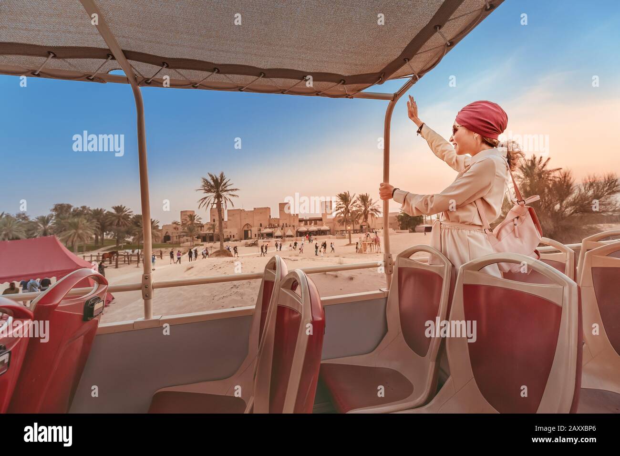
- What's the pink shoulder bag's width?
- 0.29m
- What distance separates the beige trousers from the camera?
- 1.74m
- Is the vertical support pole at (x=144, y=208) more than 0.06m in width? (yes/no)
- No
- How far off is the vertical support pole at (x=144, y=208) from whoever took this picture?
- 1.88m
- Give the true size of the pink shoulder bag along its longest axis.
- 0.52m
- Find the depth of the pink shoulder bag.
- 1.73m
